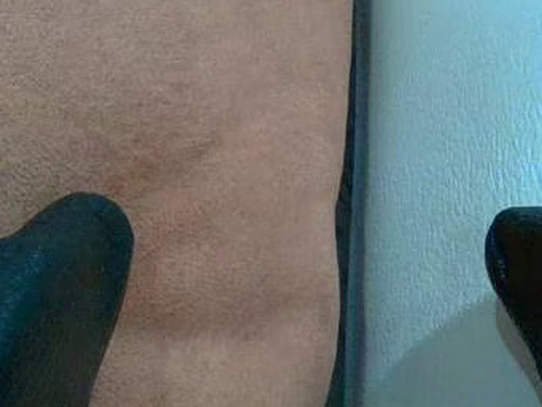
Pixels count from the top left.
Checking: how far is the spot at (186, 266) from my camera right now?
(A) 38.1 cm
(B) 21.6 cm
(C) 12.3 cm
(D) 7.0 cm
C

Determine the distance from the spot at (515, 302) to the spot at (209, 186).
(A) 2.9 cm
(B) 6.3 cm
B

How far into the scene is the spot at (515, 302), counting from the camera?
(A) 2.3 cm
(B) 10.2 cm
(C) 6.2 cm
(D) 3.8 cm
B

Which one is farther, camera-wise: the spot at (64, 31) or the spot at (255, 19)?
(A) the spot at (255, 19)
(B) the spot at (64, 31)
A

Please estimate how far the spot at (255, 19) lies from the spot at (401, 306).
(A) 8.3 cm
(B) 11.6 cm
A

